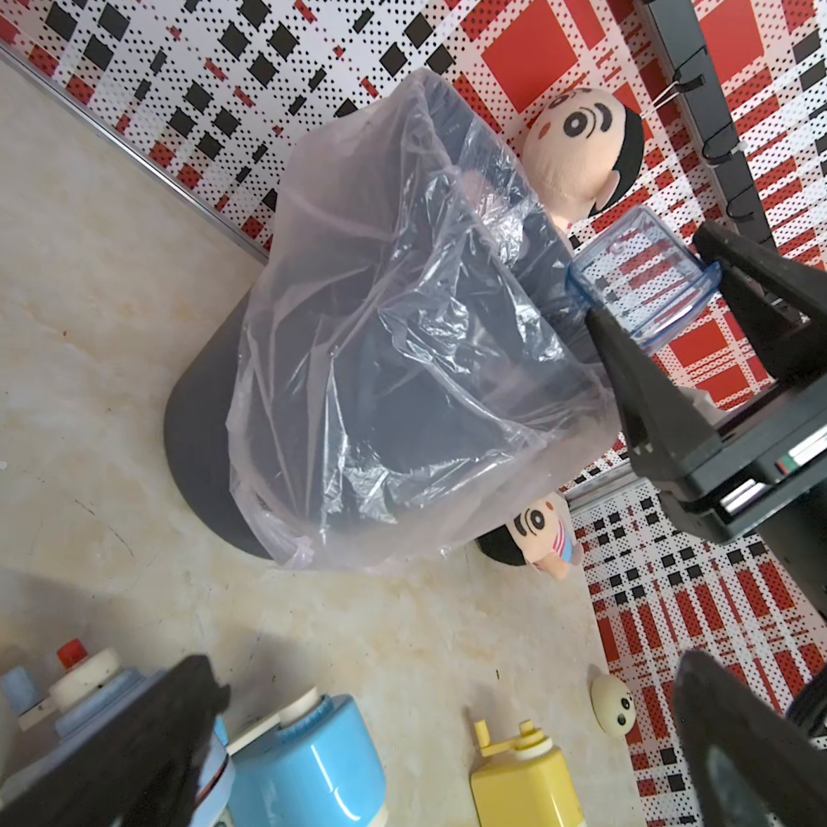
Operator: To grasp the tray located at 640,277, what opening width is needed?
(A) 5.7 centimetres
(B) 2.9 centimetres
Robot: (A) 5.7 centimetres
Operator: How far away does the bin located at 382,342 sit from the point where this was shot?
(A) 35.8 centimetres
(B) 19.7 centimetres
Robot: (B) 19.7 centimetres
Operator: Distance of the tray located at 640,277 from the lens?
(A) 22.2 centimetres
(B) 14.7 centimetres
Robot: (A) 22.2 centimetres
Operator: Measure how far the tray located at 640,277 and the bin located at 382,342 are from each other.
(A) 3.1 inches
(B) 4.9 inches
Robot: (B) 4.9 inches
